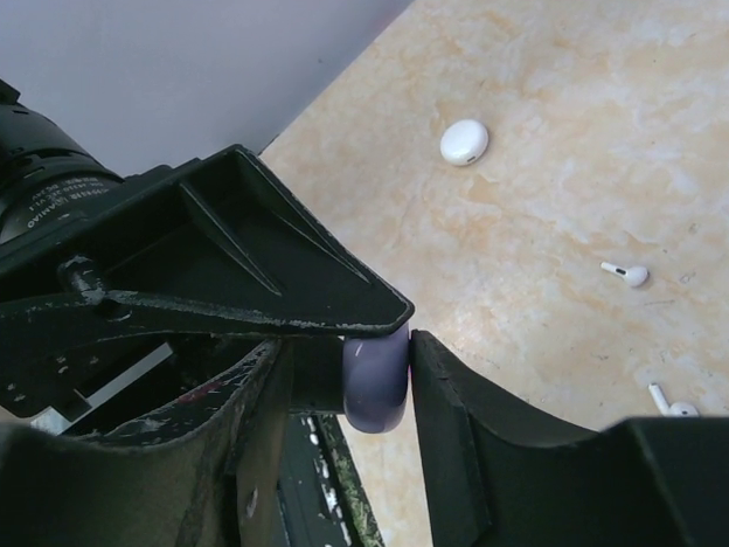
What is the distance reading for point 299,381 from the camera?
17.2 cm

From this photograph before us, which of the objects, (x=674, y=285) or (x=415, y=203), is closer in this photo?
(x=674, y=285)

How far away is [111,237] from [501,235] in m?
0.35

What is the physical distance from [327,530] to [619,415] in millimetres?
267

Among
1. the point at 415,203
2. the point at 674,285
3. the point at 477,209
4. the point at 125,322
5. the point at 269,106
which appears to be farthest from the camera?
the point at 269,106

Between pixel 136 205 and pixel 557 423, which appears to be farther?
pixel 136 205

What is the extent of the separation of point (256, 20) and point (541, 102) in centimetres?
41.5

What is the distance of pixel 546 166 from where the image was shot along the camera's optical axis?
0.41 metres

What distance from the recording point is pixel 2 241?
16.4cm

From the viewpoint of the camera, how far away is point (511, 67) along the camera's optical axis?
48.0 centimetres

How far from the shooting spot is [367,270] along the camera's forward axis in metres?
0.14

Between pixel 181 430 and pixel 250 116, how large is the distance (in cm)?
73.1

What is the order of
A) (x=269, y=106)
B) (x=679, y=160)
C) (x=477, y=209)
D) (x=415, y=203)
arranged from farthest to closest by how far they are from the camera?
1. (x=269, y=106)
2. (x=415, y=203)
3. (x=477, y=209)
4. (x=679, y=160)

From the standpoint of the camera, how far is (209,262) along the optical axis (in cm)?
13.7

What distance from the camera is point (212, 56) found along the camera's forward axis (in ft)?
2.12

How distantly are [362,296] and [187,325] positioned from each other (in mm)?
49

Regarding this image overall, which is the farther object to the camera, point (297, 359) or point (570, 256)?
point (570, 256)

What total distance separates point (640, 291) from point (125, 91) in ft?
2.21

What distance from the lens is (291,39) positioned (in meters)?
0.67

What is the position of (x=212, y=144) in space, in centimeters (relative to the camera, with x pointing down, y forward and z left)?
(-20.9, 74.0, 24.7)

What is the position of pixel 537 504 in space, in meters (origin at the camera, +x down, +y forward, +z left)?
(0.029, 0.056, -0.022)

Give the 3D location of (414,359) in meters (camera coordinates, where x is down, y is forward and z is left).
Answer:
(0.027, 0.142, -0.015)

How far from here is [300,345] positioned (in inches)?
7.06
